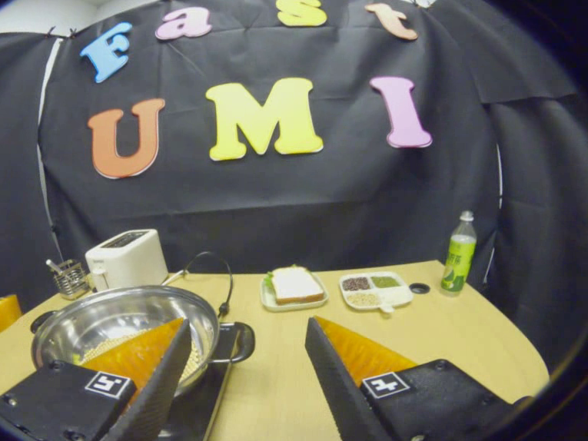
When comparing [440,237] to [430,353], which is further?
[440,237]

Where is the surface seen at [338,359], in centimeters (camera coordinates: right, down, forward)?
(2.4, 7.0, 9.5)

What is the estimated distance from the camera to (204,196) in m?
0.757

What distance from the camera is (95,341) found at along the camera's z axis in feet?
0.786

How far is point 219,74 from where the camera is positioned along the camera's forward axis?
708mm

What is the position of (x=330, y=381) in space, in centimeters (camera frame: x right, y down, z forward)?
(2.2, 8.4, 9.2)

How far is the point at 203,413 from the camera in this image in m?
0.184

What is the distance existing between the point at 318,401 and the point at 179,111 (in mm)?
933

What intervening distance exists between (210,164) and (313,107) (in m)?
0.404

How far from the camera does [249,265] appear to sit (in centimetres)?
80.9

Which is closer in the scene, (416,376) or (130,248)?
(416,376)

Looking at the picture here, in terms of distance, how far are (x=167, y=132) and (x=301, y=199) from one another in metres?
0.517

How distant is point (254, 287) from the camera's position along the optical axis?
0.605 m

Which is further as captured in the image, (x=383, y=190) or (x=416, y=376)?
(x=383, y=190)

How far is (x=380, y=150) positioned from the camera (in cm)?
76.1

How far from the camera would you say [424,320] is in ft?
1.366

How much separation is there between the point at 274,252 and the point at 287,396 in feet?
1.875
